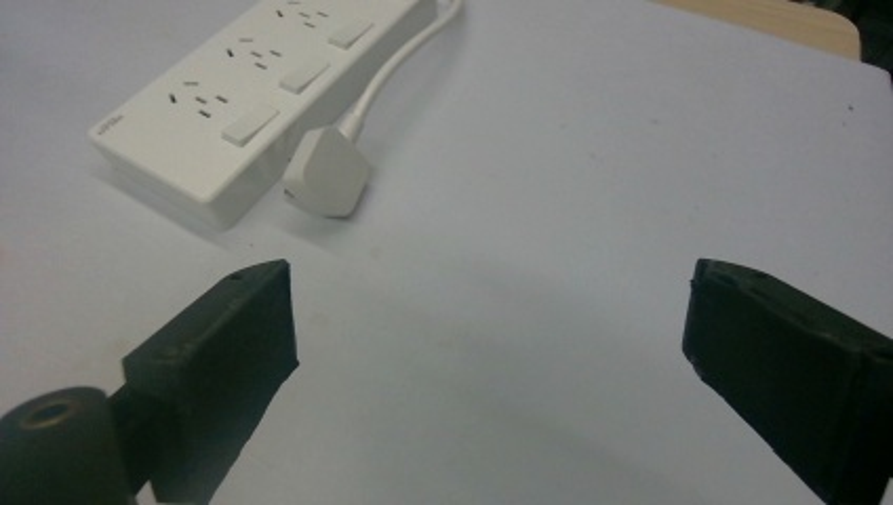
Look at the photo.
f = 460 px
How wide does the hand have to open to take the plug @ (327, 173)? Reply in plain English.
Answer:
It measures about 3.6 cm.
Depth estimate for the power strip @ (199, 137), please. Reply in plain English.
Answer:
23.1 cm from the camera.
